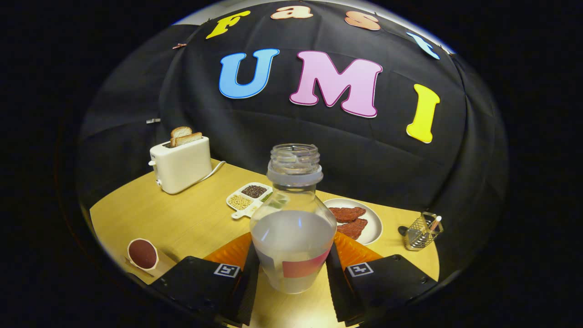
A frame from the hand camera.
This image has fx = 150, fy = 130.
Between the toaster @ (181, 166) and the bottle @ (292, 228), the more distant from the lens is the toaster.
The Euclidean distance from the table @ (182, 218) to the bottle @ (292, 228) measures 37.1 centimeters.
Out of pixel (178, 217) and pixel (378, 113), closest to the camera is pixel (178, 217).
Pixel (212, 142) lies at roughly 66.8 centimeters from the camera.
In camera coordinates, the table @ (182, 218) has a depth of 28.6 centimeters.
